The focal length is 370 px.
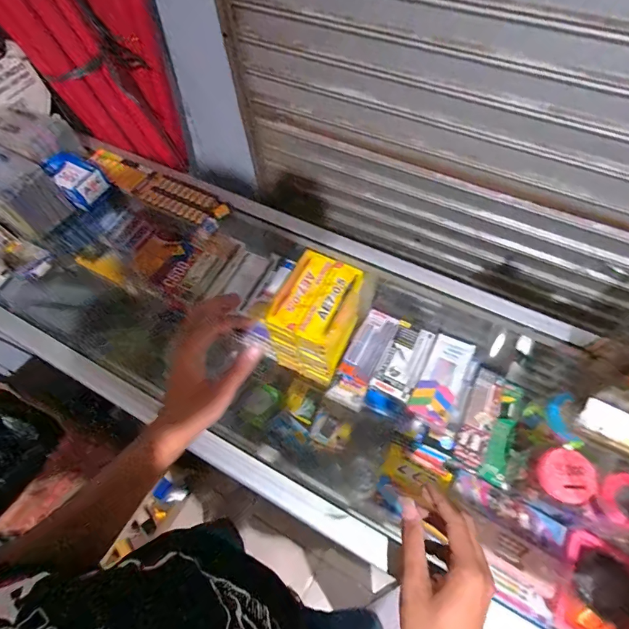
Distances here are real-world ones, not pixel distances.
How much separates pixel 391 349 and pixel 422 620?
407 mm

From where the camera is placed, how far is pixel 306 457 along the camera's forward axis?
887mm

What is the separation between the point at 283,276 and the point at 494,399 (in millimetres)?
434

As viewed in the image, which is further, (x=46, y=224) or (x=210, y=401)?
(x=46, y=224)

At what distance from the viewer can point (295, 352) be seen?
64.4 cm

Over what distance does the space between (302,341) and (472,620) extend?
1.265 ft

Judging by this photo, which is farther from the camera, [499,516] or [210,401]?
[499,516]

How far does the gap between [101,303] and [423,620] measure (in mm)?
954

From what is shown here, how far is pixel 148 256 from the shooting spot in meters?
0.91

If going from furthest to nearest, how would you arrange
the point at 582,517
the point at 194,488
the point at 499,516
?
the point at 194,488 > the point at 499,516 > the point at 582,517

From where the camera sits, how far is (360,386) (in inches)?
26.24

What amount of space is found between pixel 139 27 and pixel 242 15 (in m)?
0.19

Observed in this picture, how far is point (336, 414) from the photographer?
881 millimetres

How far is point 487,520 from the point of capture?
0.58 meters

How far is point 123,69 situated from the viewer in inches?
28.50

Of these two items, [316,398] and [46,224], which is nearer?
[46,224]

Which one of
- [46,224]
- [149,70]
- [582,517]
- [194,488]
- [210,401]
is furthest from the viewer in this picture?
[194,488]

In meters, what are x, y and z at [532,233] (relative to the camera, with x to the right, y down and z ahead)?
(0.493, -0.184, 0.844)

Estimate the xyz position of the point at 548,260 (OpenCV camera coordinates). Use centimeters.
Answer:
(54.1, -12.5, 86.2)

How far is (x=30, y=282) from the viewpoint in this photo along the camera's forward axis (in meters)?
0.81

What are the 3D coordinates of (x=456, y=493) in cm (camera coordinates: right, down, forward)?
(22.8, 28.7, 59.9)

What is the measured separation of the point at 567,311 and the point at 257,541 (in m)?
1.17

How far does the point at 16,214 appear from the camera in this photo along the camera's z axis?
56.9cm
